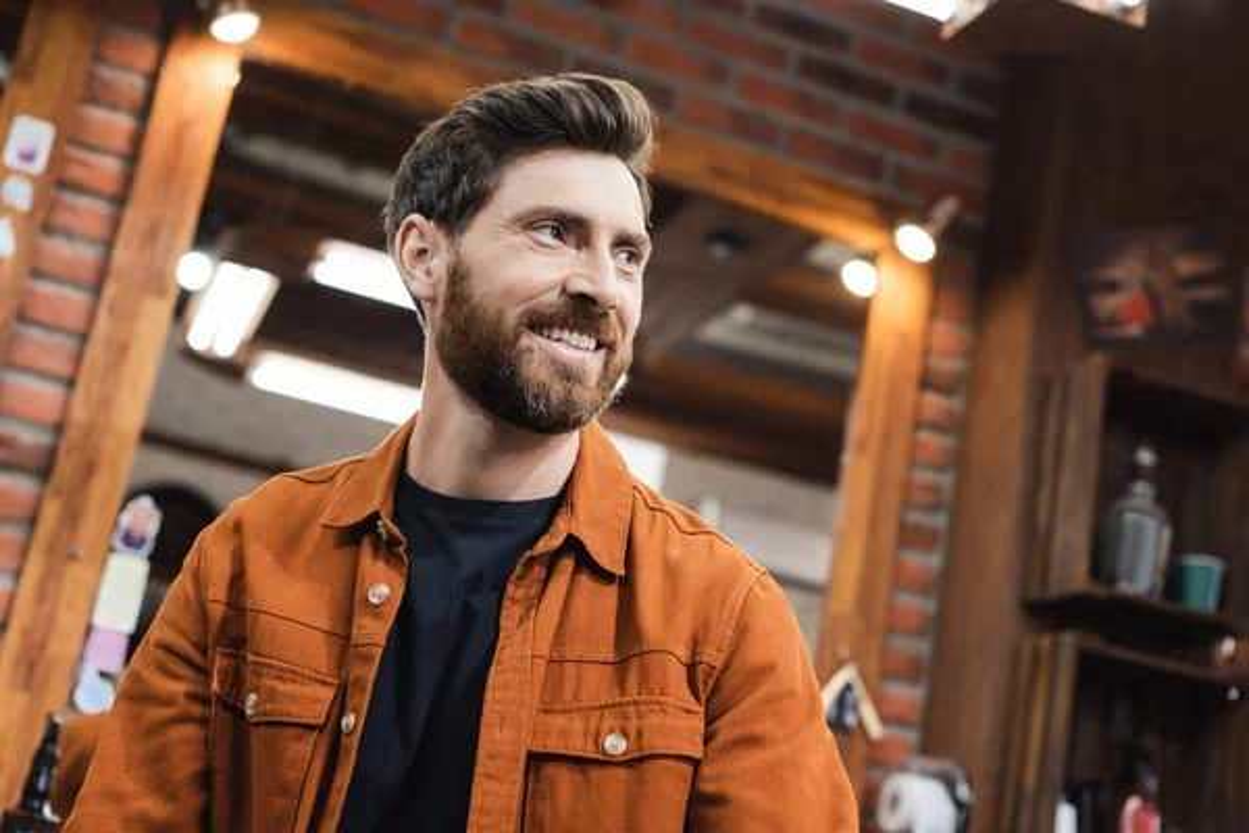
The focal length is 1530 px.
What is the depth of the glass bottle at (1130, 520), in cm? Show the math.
Endpoints: (1145, 444), (1128, 594)
True size ≈ 30.4 cm
Size in pixels = √((1145 - 1128)² + (594 - 444)²) = 151 px
Distance = focal length · true size / size in pixels = 1530 · 30.4 / 151 = 308.0 cm
